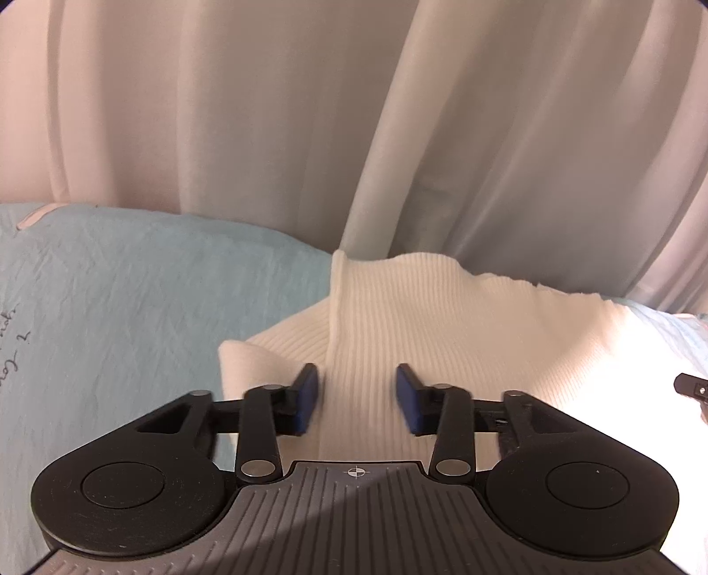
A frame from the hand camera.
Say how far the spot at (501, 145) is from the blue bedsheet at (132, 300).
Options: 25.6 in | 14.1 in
14.1 in
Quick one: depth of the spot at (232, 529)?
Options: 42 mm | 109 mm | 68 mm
42 mm
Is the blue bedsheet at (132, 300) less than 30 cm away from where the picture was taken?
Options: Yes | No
Yes
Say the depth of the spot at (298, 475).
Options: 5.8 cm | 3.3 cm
5.8 cm
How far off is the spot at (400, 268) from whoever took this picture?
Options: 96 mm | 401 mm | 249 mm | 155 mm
249 mm
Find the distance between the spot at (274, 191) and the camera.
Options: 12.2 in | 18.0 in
12.2 in
